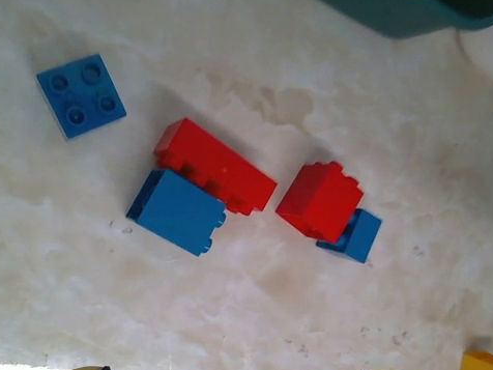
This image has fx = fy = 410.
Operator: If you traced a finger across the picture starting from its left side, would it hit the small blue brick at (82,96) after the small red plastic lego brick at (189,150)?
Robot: no
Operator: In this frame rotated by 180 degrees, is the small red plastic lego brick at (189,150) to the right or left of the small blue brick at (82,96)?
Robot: left
